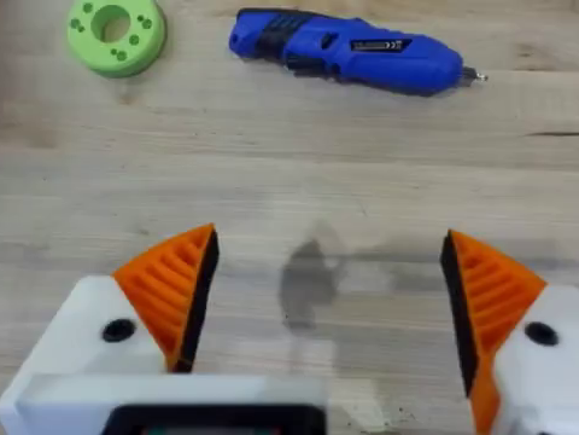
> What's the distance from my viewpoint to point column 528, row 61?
15.3 in, roughly.
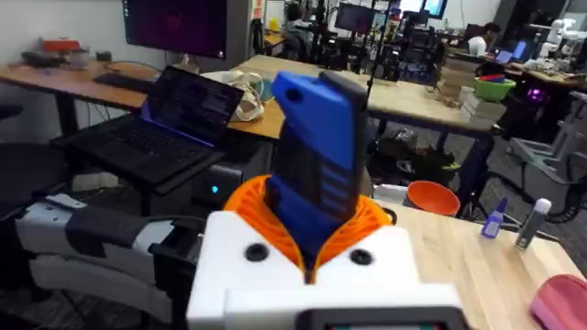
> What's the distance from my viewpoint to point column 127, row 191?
86.0 in, roughly.
